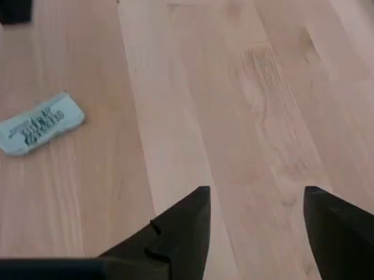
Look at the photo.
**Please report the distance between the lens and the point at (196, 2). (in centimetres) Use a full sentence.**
From the lens, the point at (196, 2) is about 31.1 centimetres away.

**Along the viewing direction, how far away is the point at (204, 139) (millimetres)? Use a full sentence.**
Measured from the camera, the point at (204, 139) is 241 millimetres away.

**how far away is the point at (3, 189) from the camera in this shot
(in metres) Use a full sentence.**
From where the picture was taken, the point at (3, 189) is about 0.215 metres away.

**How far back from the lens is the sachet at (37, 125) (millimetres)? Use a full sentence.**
The sachet at (37, 125) lies at roughly 235 millimetres from the camera.

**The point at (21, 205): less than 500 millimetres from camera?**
Yes

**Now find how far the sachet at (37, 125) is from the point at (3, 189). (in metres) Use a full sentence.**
Taking depth into account, the point at (3, 189) and the sachet at (37, 125) are 0.050 metres apart.

